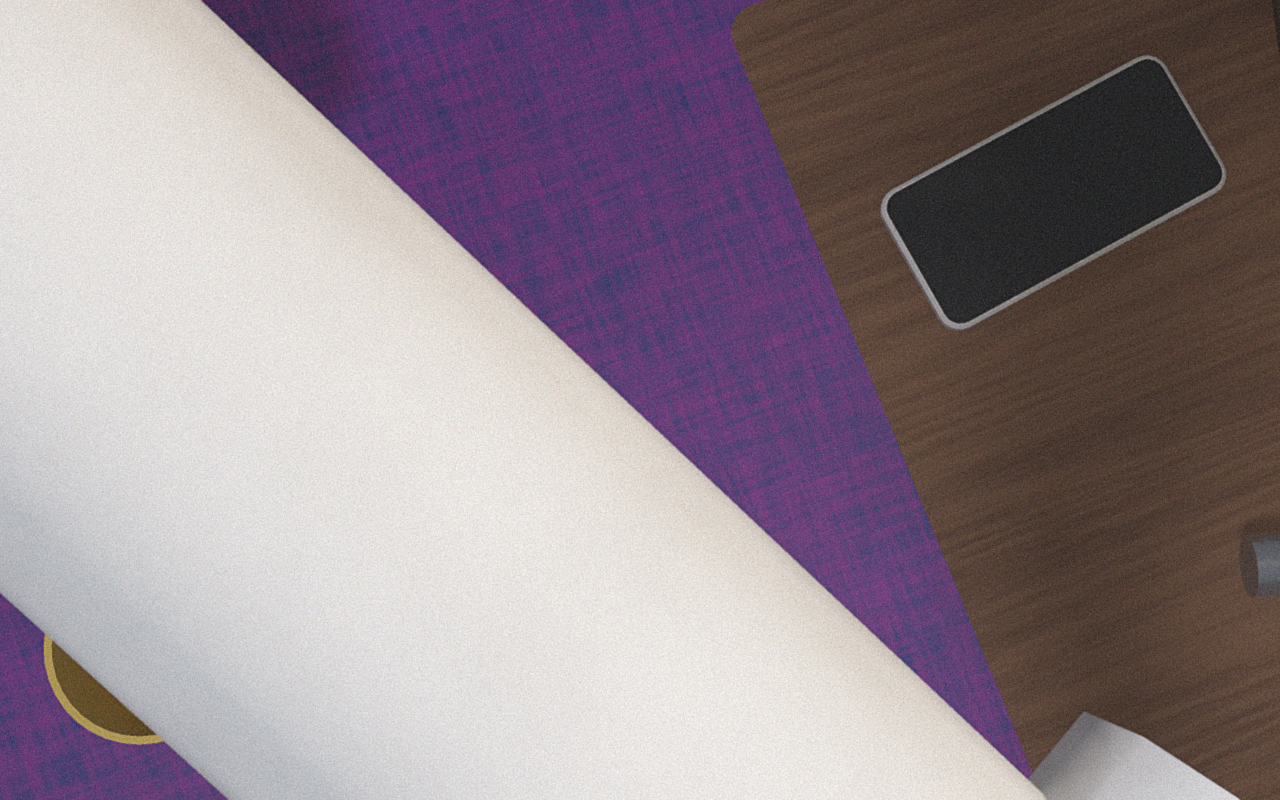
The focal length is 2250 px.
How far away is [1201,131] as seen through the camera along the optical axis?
97.8cm

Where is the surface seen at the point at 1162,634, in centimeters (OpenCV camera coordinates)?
(22.3, 10.0, 96.0)

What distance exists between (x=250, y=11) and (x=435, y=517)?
2.439 feet

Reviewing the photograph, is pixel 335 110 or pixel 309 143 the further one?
pixel 335 110

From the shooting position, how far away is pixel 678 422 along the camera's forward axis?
0.97 meters

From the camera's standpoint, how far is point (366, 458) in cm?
28.3

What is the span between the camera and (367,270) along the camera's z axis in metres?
0.29

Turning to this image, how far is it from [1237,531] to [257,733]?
0.74 m

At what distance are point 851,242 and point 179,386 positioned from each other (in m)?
0.72

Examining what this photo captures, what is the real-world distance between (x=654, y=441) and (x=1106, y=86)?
70.9 centimetres

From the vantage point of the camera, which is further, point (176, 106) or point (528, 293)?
point (528, 293)

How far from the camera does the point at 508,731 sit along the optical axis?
28.4 cm

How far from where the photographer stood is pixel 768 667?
0.30 m

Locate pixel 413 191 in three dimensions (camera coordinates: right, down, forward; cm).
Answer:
(-9.9, -9.1, 98.0)

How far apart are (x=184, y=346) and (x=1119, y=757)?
0.14m

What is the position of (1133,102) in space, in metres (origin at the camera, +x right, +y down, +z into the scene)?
(0.215, -0.129, 0.979)

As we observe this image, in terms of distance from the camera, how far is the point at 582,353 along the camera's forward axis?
0.97 m

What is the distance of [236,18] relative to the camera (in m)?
0.99

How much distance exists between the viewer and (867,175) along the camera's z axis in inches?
38.69

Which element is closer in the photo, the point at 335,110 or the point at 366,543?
the point at 366,543

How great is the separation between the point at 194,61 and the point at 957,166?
0.71 m
